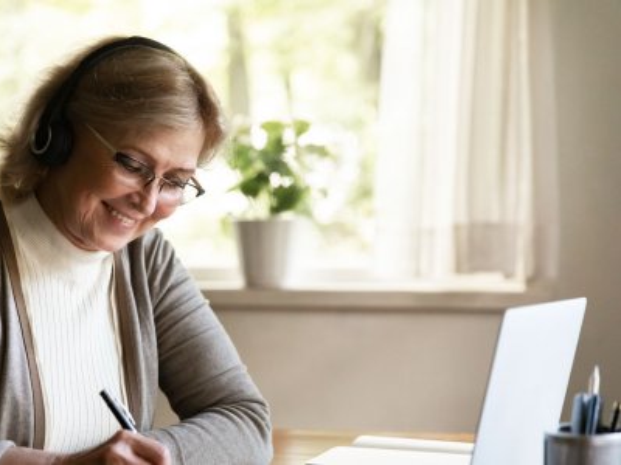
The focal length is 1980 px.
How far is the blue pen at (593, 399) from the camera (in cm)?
232.1
